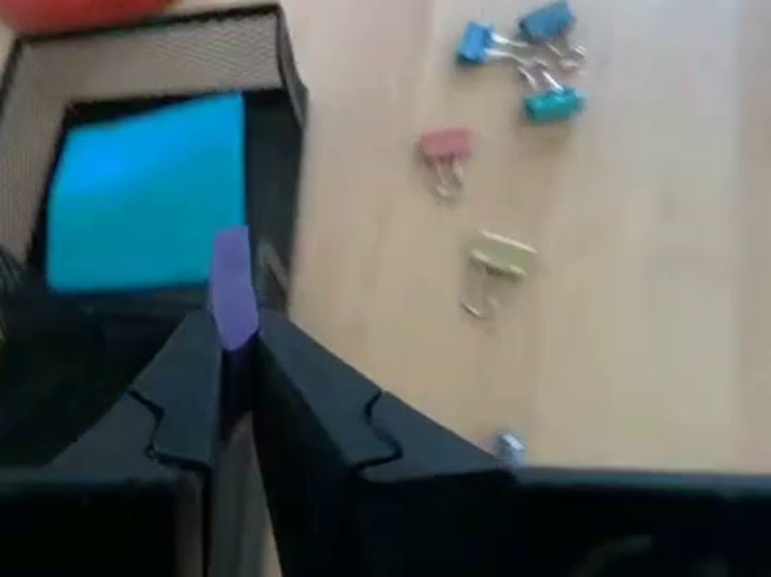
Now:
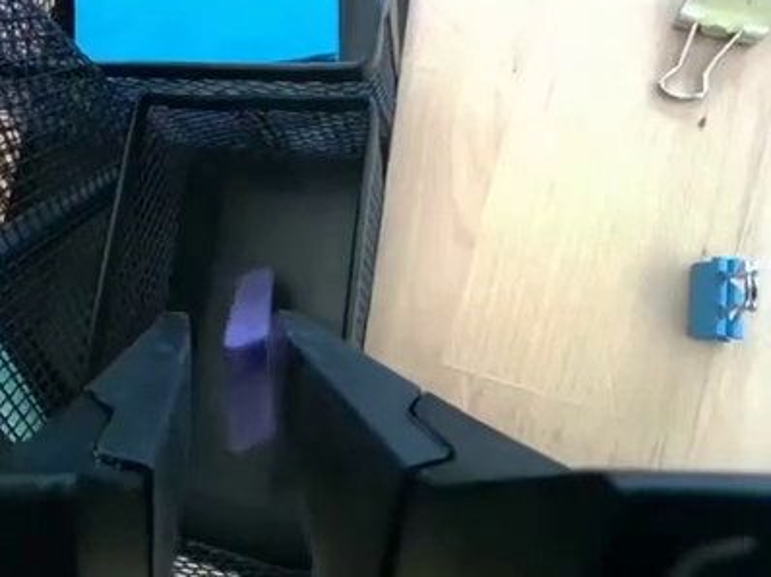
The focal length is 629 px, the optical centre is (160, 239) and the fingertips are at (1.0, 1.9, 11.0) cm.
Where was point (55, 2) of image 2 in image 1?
[30, 237]
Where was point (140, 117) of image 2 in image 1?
[97, 327]
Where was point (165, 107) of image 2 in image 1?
[116, 319]
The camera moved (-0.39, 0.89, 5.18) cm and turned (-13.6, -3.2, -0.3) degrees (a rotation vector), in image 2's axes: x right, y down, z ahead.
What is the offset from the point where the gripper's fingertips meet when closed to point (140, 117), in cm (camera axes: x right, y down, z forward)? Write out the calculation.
Same point in image 1: (97, 327)
Lens distortion: small
Without the rotation = (97, 327) rotated by (13.6, 3.2, 0.3) degrees = (133, 177)
Disparity in y = 177 - 117 = 60 px
Pixels from centre = 177 - 239 = -62 px
Depth = (focal length * move down - pixels from centre * move ahead) / disparity = (629 * 0.89 - (-62) * 5.18) / 60 = (559.81 - (-321.16)) / 60 = 880.97 / 60 = 14.7 cm
Right of the camera = (x - centre x) * depth / focal length = (140 - 160) * 14.7 / 629 = -0.5 cm
Down from the camera = (y - centre y) * depth / focal length = (117 - 239) * 14.7 / 629 = -2.9 cm
From the fingertips = (right, down, depth) - fingertips = (-0.5, -2.9, 14.7) - (1.0, 1.9, 11.0) = (-1.5, -4.8, 3.7) cm
Would the fingertips close on that exact spot? no
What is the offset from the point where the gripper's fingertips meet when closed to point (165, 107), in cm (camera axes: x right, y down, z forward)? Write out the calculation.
Same point in image 1: (116, 319)
Lens distortion: small
Without the rotation = (116, 319) rotated by (13.6, 3.2, 0.3) degrees = (151, 169)
Disparity in y = 169 - 107 = 62 px
Pixels from centre = 169 - 239 = -70 px
Depth = (focal length * move down - pixels from centre * move ahead) / disparity = (629 * 0.89 - (-70) * 5.18) / 62 = (559.81 - (-362.6)) / 62 = 922.41 / 62 = 14.9 cm
Right of the camera = (x - centre x) * depth / focal length = (165 - 160) * 14.9 / 629 = 0.1 cm
Down from the camera = (y - centre y) * depth / focal length = (107 - 239) * 14.9 / 629 = -3.1 cm
From the fingertips = (right, down, depth) - fingertips = (0.1, -3.1, 14.9) - (1.0, 1.9, 11.0) = (-0.9, -5.0, 3.9) cm
Would the fingertips close on that exact spot? no
